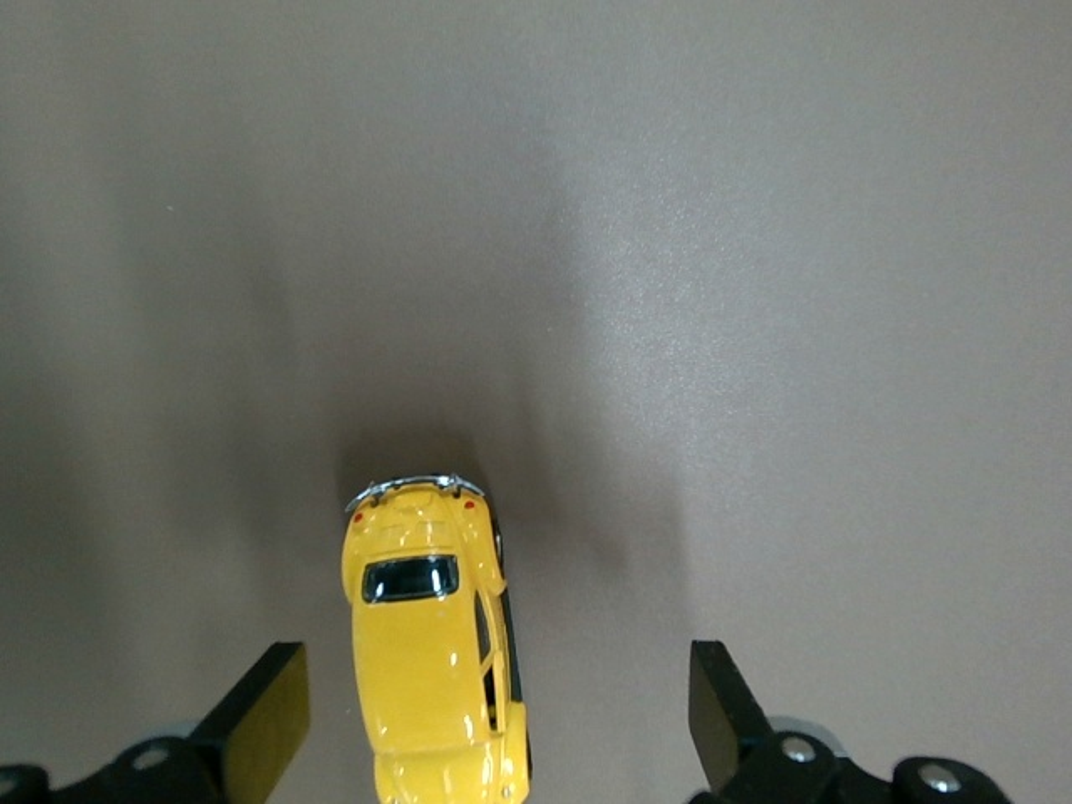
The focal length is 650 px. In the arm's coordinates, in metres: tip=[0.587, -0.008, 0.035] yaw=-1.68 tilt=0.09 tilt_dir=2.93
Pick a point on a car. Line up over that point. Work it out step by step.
Car: at (444, 716)
Going straight down, the gripper lands at: (507, 597)
Offset right in the image ≈ -0.016 m
Offset up in the image ≈ -0.023 m
Image right, in the arm's axes = (cos(yaw), sin(yaw)) = (cos(-1.68), sin(-1.68)) = (-0.109, -0.994)
Image up, in the arm's axes = (-sin(yaw), cos(yaw)) = (0.994, -0.109)
Move = offset right × image right + offset up × image up = -0.016 × (-0.109, -0.994) + (-0.023) × (0.994, -0.109) = (-0.021, 0.018) m
New position = tip + move = (0.587, -0.008) + (-0.021, 0.018) = (0.566, 0.010) m
Distance to move = √((-0.021)² + 0.018²) = 0.028 m
Lined up before the move (within 0.02 m)? 0.028 ≥ 0.02, so no
